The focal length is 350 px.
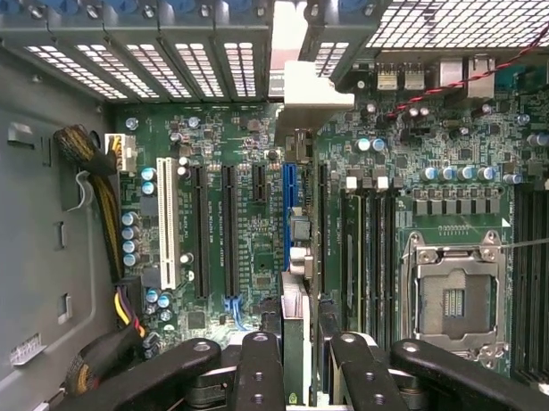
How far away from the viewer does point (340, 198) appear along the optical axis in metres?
0.242

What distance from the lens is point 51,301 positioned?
0.565 ft

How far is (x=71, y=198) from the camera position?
0.190 meters

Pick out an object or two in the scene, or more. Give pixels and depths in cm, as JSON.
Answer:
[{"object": "gpu", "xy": [297, 343], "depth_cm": 12.3}]

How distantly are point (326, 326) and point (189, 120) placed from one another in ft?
0.554

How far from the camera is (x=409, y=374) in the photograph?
96 mm

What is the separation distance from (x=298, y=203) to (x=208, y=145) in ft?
0.238

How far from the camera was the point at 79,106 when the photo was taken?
0.663 ft

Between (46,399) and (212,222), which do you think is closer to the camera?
(46,399)

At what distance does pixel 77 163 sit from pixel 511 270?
287mm

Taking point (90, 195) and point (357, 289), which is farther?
point (357, 289)

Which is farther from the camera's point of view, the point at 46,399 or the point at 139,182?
the point at 139,182

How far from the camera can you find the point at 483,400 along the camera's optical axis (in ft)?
0.263

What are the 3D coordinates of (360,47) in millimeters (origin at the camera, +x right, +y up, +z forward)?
(37, 69, 153)

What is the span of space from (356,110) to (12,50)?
19.0 cm

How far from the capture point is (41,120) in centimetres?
16.9

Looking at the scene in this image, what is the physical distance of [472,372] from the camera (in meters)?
0.087

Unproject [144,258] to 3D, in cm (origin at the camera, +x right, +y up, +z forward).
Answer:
(-8.9, -3.6, 23.9)
